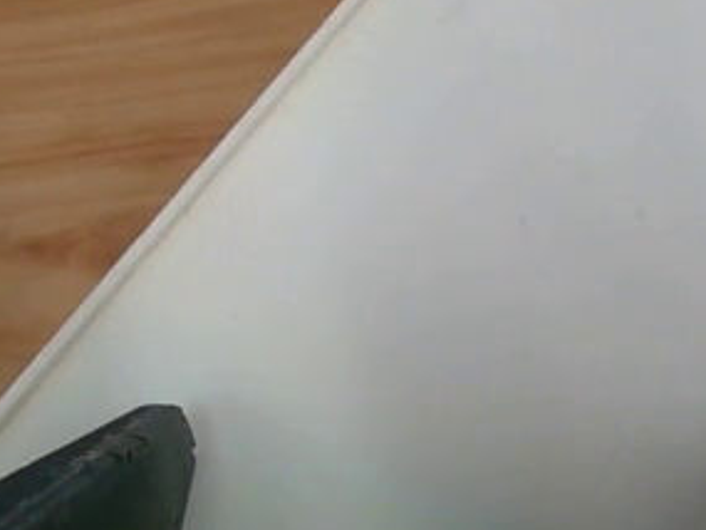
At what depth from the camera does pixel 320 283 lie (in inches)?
6.55

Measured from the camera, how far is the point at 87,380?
6.30 inches

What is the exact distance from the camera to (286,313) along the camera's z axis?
0.539 feet

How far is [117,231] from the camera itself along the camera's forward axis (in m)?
0.441

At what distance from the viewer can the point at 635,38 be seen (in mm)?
183

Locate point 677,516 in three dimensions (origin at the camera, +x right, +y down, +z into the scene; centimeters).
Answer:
(4.7, 3.6, 14.9)

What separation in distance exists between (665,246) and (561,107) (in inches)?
1.18

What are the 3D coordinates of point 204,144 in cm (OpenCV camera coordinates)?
(-6.0, -4.9, 45.8)

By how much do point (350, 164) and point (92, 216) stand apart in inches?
11.29

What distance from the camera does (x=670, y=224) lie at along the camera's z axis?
0.168 metres

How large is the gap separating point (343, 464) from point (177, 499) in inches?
0.92

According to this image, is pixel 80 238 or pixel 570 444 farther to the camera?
pixel 80 238

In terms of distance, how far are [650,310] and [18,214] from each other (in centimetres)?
33.5

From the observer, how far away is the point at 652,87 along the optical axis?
0.179m

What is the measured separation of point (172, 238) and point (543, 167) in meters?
0.060

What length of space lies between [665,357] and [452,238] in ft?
0.125

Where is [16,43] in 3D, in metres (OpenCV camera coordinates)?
(-0.141, -0.094, 0.481)

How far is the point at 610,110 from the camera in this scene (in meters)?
0.178

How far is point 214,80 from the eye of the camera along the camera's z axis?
472 millimetres
